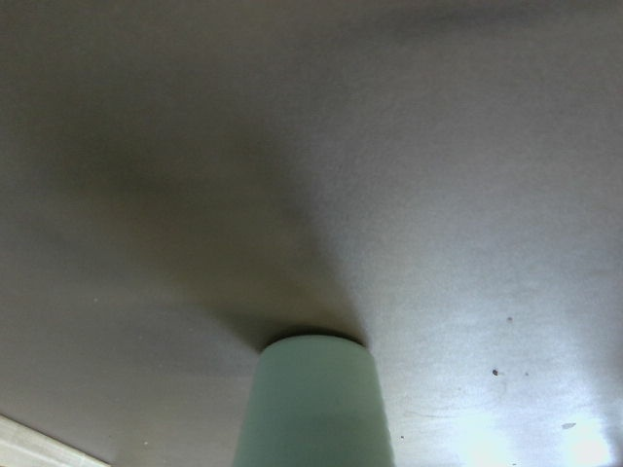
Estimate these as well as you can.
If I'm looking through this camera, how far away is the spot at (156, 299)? 0.186 meters
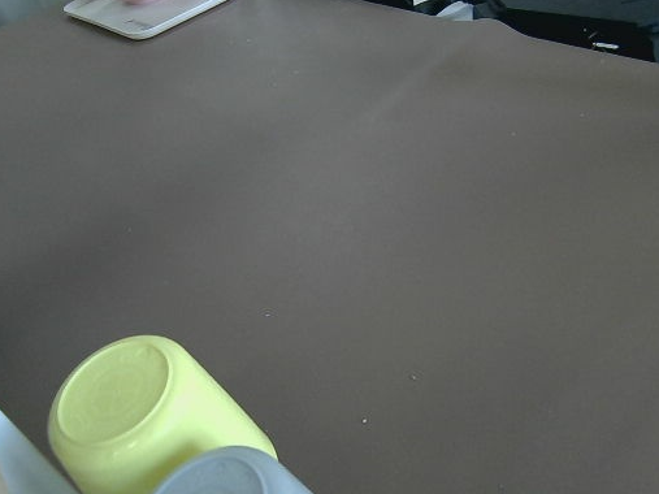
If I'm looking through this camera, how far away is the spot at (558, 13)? 0.702 meters
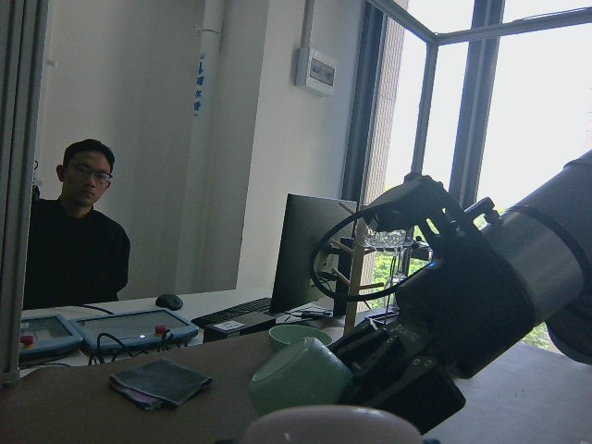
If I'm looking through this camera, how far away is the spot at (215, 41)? 2.747 meters
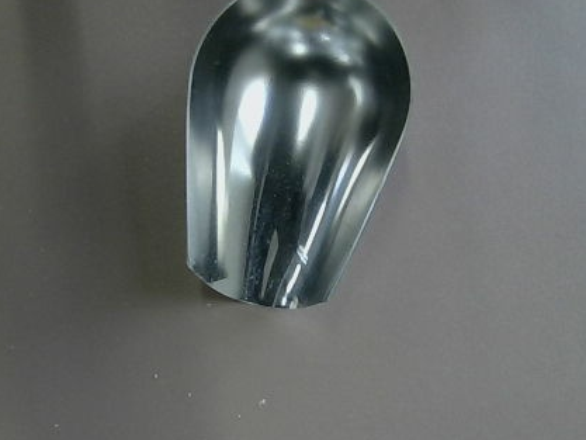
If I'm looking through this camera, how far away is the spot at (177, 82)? 0.325 meters
